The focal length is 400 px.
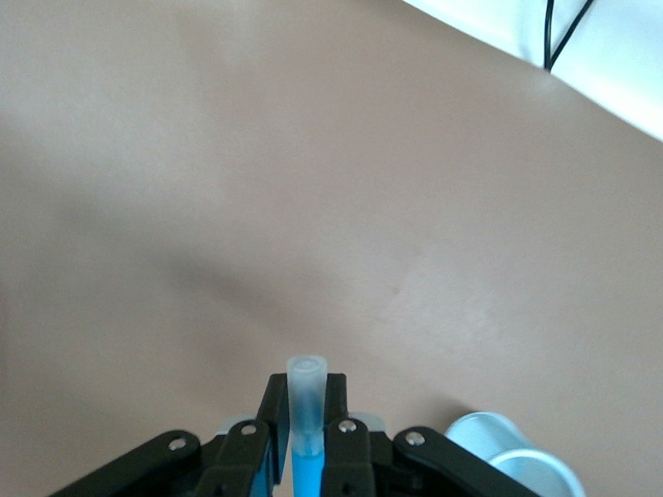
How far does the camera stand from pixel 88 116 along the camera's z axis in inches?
16.88

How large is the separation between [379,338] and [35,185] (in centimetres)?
39.8

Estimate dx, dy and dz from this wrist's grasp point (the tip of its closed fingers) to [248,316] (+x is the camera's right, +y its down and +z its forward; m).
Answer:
(-0.077, 0.008, 0.249)

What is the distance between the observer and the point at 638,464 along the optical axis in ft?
1.299

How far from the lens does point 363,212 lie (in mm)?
419

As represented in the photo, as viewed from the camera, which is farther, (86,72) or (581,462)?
(86,72)

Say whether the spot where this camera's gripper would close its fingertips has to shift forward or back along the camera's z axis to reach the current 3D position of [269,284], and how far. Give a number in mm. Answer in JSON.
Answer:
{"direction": "forward", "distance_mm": 251}

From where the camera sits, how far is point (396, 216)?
0.418 metres

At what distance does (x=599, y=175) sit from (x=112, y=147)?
1.697 ft

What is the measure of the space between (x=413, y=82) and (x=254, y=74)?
172mm

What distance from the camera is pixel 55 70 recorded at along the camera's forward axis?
43.2 cm

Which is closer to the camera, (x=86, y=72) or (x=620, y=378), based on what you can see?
(x=620, y=378)

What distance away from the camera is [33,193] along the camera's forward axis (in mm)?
424

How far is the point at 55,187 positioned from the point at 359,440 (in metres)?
0.453

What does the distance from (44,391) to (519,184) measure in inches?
21.17

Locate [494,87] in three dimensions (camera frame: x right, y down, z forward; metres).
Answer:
(0.172, -0.174, 0.426)

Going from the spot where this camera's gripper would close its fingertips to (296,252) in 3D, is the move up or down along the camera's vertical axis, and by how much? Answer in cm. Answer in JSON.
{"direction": "up", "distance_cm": 5.8}

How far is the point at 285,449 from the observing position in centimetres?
14.5

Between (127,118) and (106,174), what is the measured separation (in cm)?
6.5

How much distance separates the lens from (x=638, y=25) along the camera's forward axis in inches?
17.09

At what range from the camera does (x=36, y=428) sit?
407mm

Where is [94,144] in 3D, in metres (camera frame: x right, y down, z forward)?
(-0.257, -0.114, 0.427)

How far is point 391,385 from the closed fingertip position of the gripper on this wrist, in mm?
263

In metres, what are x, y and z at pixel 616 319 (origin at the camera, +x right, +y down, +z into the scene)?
(0.289, 0.071, 0.406)

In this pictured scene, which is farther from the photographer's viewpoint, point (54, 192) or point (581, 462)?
point (54, 192)
